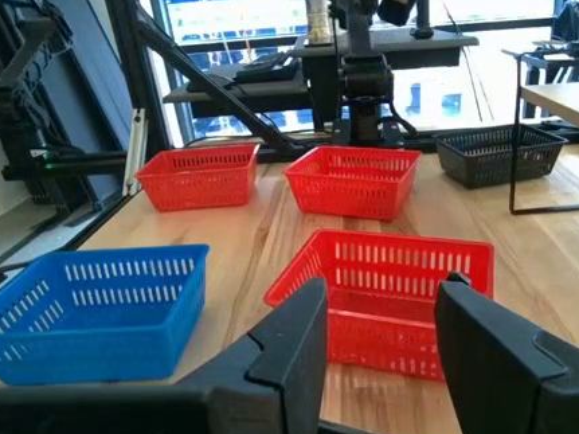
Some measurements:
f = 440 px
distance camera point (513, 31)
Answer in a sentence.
Point (513, 31) appears at a camera distance of 2775 mm.
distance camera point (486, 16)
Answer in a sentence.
Point (486, 16) appears at a camera distance of 2779 mm.
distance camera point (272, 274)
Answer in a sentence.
Point (272, 274) appears at a camera distance of 431 mm.
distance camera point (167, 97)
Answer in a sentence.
Point (167, 97) appears at a camera distance of 781 mm.
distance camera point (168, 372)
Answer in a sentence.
Point (168, 372) appears at a camera distance of 325 mm.
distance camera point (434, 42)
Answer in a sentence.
Point (434, 42) appears at a camera distance of 1024 mm.
